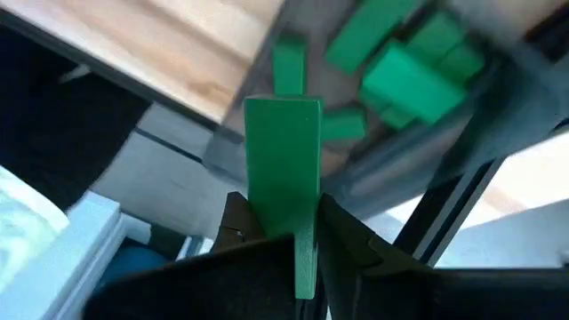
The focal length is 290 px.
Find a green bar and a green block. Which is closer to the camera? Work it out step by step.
Green bar: pixel (344, 125), depth ≈ 25.6 cm
Green block: pixel (283, 120), depth ≈ 9.2 cm
Compare the depths: 9.2 < 25.6
Closer to the camera: green block
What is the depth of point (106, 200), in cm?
220.4
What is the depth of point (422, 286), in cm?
3.8
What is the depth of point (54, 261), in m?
1.90
